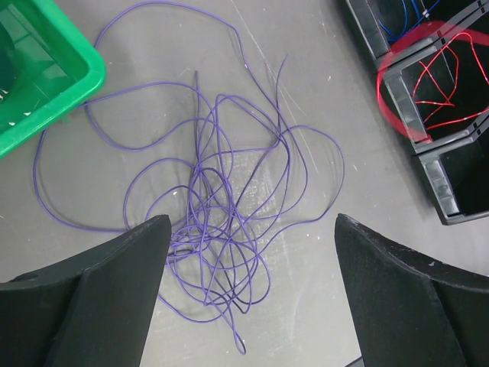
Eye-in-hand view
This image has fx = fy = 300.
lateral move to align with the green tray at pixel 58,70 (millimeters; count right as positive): -169
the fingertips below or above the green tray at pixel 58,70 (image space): below
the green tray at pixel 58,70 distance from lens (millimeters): 258
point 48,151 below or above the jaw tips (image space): above
